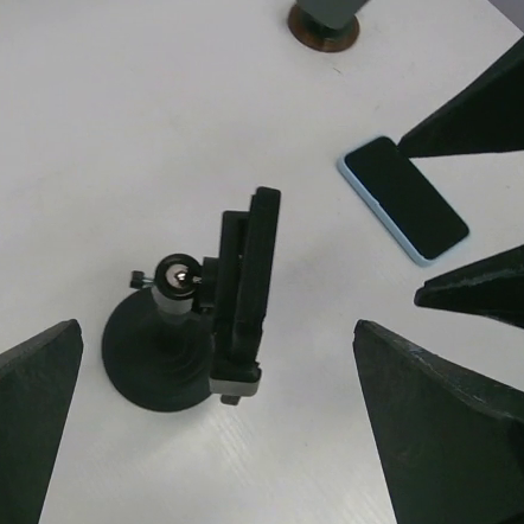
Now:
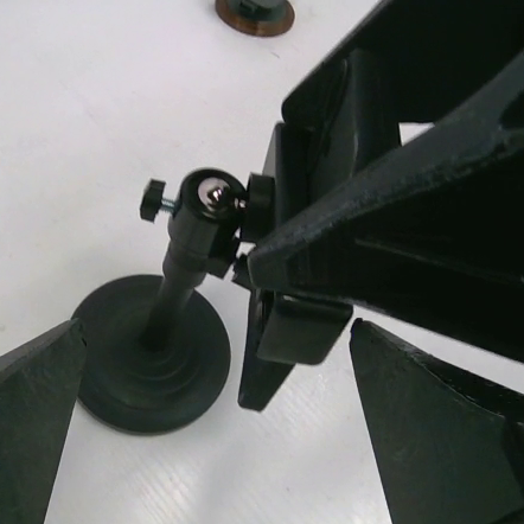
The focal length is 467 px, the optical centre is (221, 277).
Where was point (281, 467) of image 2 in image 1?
[305, 429]
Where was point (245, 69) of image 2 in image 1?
[310, 85]
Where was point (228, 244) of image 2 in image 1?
moved
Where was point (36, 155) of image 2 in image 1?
[129, 160]
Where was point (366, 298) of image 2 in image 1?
moved
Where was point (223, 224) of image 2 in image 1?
moved
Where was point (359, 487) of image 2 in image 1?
[364, 452]
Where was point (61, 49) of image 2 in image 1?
[151, 61]
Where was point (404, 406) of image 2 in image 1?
on the gripper
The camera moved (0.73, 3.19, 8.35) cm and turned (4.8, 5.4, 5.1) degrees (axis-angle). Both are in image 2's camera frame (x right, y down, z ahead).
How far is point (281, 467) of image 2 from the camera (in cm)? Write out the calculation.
In image 1: (305, 429)
Lens distortion: small
With the camera's turn undone = (305, 429) rotated by (-4.8, -5.4, -5.1) degrees = (277, 465)
Parallax in x = 277 - 281 = -4 px, too small to triangulate
Estimated depth: about 30.0 cm
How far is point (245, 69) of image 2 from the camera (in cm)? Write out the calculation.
In image 1: (310, 85)
Lens distortion: small
With the camera's turn undone = (310, 85) rotated by (-4.8, -5.4, -5.1) degrees = (248, 126)
Parallax in y = 126 - 69 = 57 px
Pixels from centre = 126 - 277 = -151 px
Depth = (focal length * move down - pixels from centre * move ahead) / parallax = (467 * 3.19 - (-151) * 8.35) / 57 = (1489.73 - (-1260.85)) / 57 = 2750.58 / 57 = 48.3 cm
